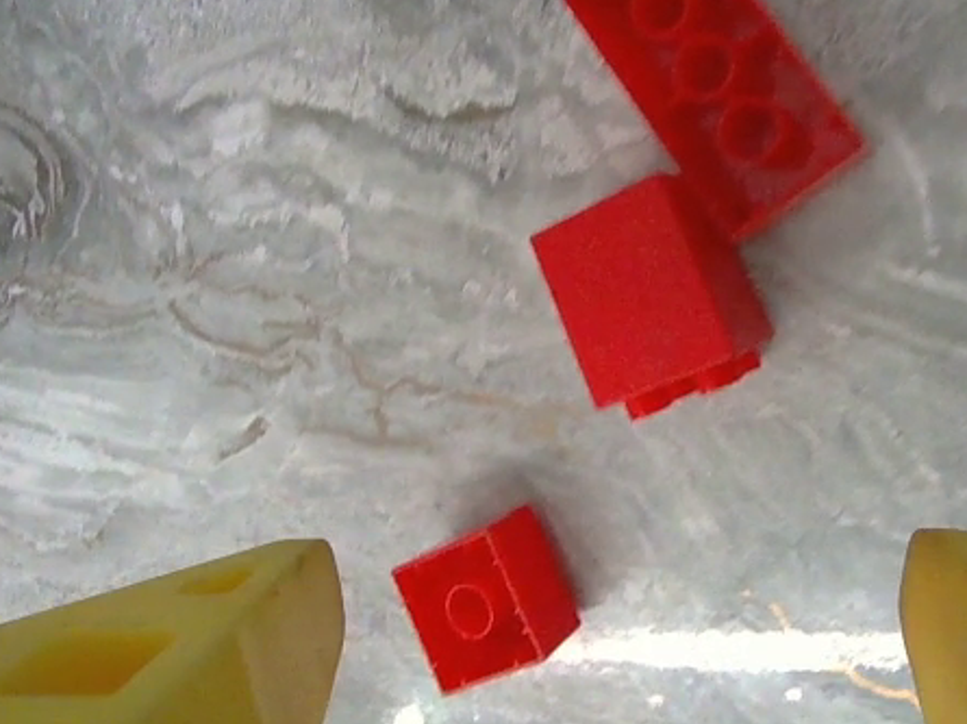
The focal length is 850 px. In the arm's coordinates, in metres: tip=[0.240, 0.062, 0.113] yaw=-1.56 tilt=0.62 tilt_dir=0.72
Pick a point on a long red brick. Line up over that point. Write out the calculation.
Long red brick: at (716, 59)
Going straight down, the gripper lands at: (812, 421)
Error right in the image ≈ -0.013 m
Error up in the image ≈ 0.076 m
Image right, in the arm's axes = (cos(yaw), sin(yaw)) = (cos(-1.56), sin(-1.56)) = (0.011, -1.000)
Image up, in the arm's axes = (-sin(yaw), cos(yaw)) = (1.000, 0.011)
Move = error right × image right + error up × image up = -0.013 × (0.011, -1.000) + 0.076 × (1.000, 0.011) = (0.076, 0.014) m
Target = tip + move = (0.240, 0.062) + (0.076, 0.014) = (0.316, 0.076) m
Length of the move = √(0.076² + 0.014²) = 0.077 m
Lined up already (within 0.02 m)? 0.077 ≥ 0.02, so no
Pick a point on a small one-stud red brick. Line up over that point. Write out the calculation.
Small one-stud red brick: at (485, 598)
Going straight down, the gripper lands at: (812, 421)
Error right in the image ≈ -0.071 m
Error up in the image ≈ -0.040 m
Image right, in the arm's axes = (cos(yaw), sin(yaw)) = (cos(-1.56), sin(-1.56)) = (0.011, -1.000)
Image up, in the arm's axes = (-sin(yaw), cos(yaw)) = (1.000, 0.011)
Move = error right × image right + error up × image up = -0.071 × (0.011, -1.000) + (-0.040) × (1.000, 0.011) = (-0.041, 0.071) m
Target = tip + move = (0.240, 0.062) + (-0.041, 0.071) = (0.199, 0.133) m
Length of the move = √((-0.041)² + 0.071²) = 0.082 m
Lined up already (within 0.02 m)? 0.082 ≥ 0.02, so no
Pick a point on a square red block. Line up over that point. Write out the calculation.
Square red block: at (644, 288)
Going straight down, the gripper lands at: (812, 421)
Error right in the image ≈ -0.025 m
Error up in the image ≈ 0.030 m
Image right, in the arm's axes = (cos(yaw), sin(yaw)) = (cos(-1.56), sin(-1.56)) = (0.011, -1.000)
Image up, in the arm's axes = (-sin(yaw), cos(yaw)) = (1.000, 0.011)
Move = error right × image right + error up × image up = -0.025 × (0.011, -1.000) + 0.030 × (1.000, 0.011) = (0.030, 0.025) m
Target = tip + move = (0.240, 0.062) + (0.030, 0.025) = (0.270, 0.087) m
Length of the move = √(0.030² + 0.025²) = 0.039 m
Lined up already (within 0.02 m)? 0.039 ≥ 0.02, so no
